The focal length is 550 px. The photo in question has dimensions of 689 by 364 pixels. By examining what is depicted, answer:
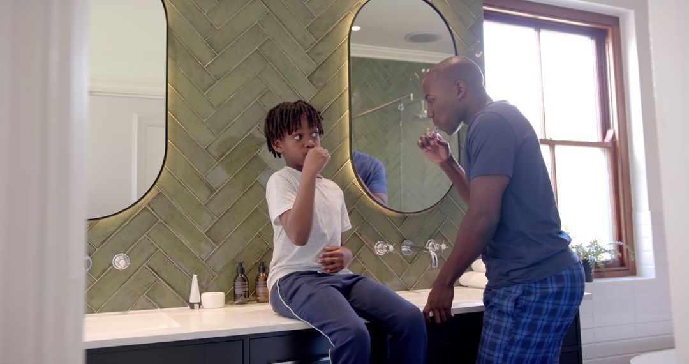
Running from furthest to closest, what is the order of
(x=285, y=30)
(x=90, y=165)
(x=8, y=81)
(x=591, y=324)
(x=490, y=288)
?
1. (x=591, y=324)
2. (x=285, y=30)
3. (x=90, y=165)
4. (x=490, y=288)
5. (x=8, y=81)

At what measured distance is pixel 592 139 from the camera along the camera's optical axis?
3.40m

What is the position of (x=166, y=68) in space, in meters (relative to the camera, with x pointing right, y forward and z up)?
(-0.69, 2.15, 0.44)

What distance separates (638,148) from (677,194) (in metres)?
3.24

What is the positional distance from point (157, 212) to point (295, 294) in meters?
0.70

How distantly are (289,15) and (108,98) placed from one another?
83 cm

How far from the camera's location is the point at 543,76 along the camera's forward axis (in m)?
3.31

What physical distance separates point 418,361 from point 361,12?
5.21 ft

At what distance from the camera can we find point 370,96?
8.30 ft

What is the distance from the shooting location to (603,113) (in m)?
3.41

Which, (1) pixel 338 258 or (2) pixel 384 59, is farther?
(2) pixel 384 59

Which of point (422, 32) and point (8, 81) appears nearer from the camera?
point (8, 81)

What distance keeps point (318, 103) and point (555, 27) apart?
1759 mm

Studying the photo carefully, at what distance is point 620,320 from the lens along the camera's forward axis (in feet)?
10.0

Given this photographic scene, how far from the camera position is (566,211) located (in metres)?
3.27

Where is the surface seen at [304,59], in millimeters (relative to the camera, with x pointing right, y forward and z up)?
(-172, 2396, 528)

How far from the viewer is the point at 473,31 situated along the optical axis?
9.29 ft

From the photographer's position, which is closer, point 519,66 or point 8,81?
point 8,81

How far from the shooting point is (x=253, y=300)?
2.19m

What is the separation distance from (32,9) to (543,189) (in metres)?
1.49

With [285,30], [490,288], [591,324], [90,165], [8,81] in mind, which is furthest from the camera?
[591,324]

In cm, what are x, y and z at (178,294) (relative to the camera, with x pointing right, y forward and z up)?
(-63, 210, -42)

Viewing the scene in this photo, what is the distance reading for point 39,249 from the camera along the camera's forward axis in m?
0.35
